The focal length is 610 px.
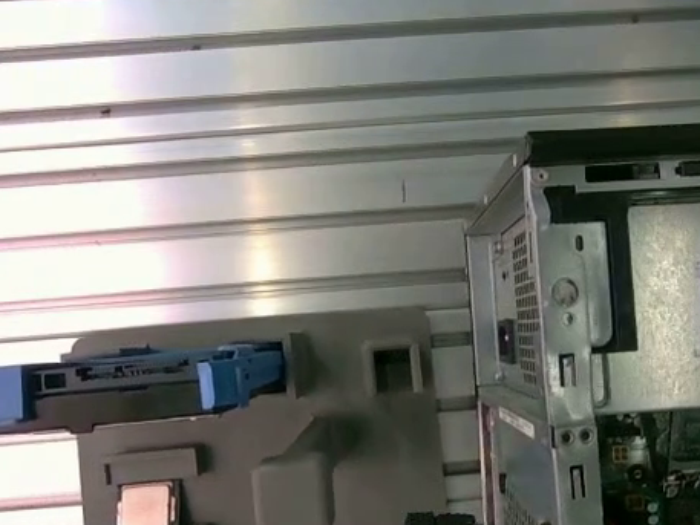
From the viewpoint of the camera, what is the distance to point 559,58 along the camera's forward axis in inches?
15.40

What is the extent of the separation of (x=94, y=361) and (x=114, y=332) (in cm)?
15.8

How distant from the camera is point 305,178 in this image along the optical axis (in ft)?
1.282

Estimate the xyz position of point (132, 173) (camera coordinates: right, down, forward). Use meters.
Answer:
(-0.136, -0.055, 0.399)

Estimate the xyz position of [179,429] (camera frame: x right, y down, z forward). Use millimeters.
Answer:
(-102, 101, 367)

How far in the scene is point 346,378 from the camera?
36.9cm

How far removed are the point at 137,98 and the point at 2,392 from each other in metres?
0.235

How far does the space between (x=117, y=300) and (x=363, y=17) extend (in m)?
0.238

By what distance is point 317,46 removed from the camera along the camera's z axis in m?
0.401

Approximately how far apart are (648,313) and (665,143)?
2.39 inches

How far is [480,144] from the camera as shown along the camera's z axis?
1.271 feet

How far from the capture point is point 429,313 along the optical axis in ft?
1.237

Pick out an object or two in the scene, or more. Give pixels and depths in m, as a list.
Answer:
- disk (111,392): 0.225 m

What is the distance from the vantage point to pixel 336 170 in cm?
39.0

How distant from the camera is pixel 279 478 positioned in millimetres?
227

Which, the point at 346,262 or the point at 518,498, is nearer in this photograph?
the point at 518,498

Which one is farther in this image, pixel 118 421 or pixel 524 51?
pixel 524 51

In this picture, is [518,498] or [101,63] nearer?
[518,498]
